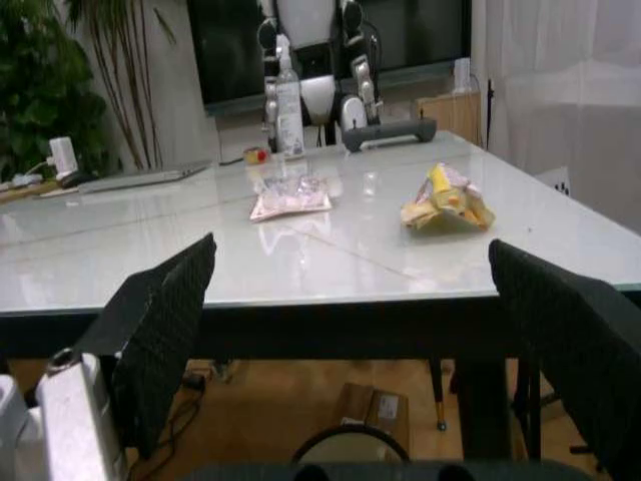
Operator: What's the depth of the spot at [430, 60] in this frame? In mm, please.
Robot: approx. 2222 millimeters
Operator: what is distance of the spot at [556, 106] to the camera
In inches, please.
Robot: approx. 52.0 inches
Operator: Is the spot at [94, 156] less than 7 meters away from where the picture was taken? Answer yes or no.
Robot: yes
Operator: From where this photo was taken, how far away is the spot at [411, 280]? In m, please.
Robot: approx. 0.225 meters
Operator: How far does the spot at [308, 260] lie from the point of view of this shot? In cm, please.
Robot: approx. 27.8 centimeters
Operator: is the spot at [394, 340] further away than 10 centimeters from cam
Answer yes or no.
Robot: yes
